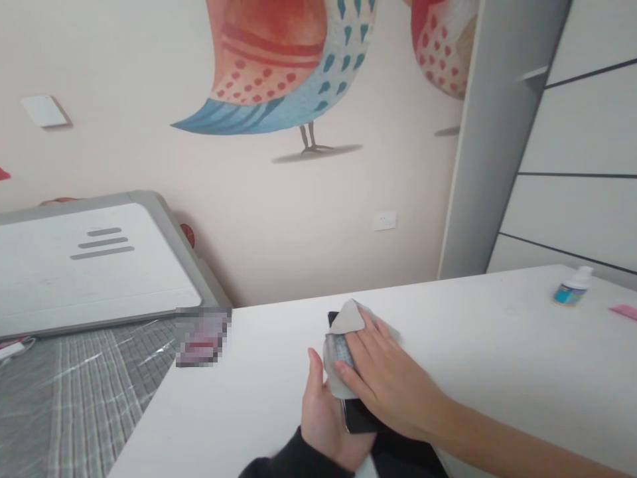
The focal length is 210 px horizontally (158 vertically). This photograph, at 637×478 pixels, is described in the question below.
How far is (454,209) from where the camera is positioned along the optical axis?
2.803ft

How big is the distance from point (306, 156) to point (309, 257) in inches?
20.28

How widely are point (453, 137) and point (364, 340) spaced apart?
85.7 centimetres

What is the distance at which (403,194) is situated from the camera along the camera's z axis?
0.839 metres

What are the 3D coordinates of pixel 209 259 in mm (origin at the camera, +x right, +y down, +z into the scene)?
(-453, 115, 830)

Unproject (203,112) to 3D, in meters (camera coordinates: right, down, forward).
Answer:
(-0.332, -0.482, 0.586)

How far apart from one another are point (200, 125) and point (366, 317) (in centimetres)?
78.4

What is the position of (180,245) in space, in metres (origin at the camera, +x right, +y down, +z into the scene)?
(-0.451, 0.027, 0.646)

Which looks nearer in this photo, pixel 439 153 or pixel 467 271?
pixel 439 153

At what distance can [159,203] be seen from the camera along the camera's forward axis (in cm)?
58.4

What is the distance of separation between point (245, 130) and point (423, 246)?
2.956 ft

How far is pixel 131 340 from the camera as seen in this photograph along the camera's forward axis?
25.28 inches

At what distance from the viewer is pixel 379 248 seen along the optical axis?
0.945 metres

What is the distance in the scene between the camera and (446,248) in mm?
956

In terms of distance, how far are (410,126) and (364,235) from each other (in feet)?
1.652

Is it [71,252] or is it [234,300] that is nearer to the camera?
[71,252]

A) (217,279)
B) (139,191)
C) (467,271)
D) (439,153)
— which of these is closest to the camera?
(139,191)

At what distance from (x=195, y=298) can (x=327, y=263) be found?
0.549 meters

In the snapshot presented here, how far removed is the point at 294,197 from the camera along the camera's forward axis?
781 millimetres

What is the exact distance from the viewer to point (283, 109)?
2.056 ft

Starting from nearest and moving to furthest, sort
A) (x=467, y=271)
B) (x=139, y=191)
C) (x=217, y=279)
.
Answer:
(x=139, y=191), (x=217, y=279), (x=467, y=271)

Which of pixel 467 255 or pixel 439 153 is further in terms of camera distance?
pixel 467 255

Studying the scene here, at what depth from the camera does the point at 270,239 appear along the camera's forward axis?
84.0 centimetres
